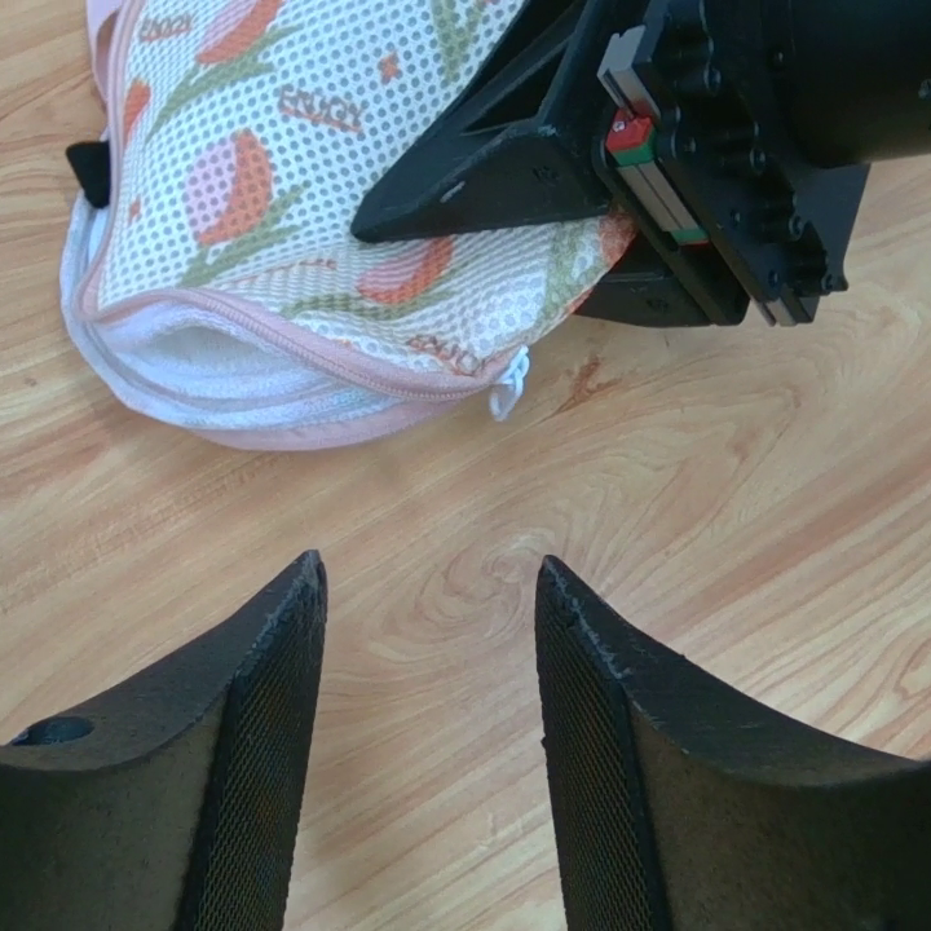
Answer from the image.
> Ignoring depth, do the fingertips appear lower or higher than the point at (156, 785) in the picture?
higher
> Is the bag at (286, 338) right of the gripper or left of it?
left
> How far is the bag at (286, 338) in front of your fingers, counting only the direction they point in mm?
roughly 64 millimeters
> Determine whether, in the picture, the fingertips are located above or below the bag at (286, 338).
below
